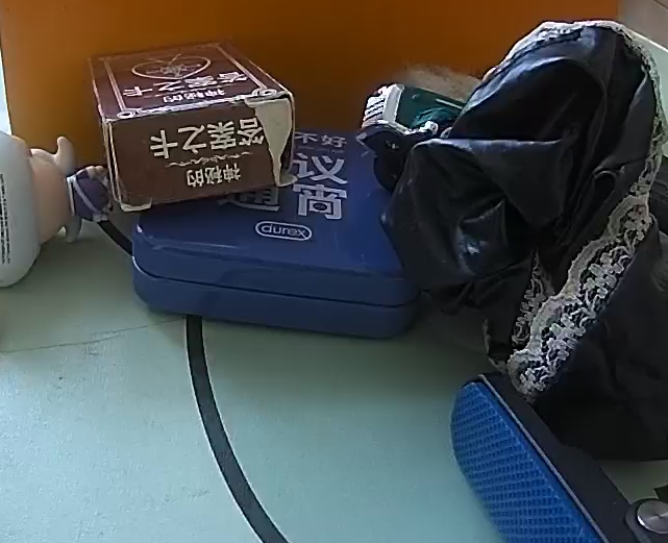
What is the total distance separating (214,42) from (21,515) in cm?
13.5

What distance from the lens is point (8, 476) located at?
101mm

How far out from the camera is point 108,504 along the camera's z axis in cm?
10.2

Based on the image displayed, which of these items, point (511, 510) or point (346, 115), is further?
point (346, 115)

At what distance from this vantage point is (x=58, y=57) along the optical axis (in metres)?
0.158

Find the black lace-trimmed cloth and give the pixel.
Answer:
[548,208]

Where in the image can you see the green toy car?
[413, 109]

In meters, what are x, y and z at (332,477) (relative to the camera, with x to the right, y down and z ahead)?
(0.001, 0.038, 0.114)

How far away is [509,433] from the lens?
101 millimetres

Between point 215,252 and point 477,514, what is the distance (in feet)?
0.241

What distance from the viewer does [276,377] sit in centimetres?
13.2

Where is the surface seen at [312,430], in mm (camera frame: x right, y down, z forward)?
(-3, 31, 123)

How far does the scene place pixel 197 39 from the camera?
170 millimetres

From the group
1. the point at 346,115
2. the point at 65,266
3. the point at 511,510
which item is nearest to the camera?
the point at 511,510

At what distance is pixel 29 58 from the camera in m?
0.155

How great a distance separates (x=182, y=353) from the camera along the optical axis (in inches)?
5.23

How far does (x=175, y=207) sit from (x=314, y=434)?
0.056 metres

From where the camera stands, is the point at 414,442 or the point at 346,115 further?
the point at 346,115

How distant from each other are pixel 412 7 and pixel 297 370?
0.122 meters
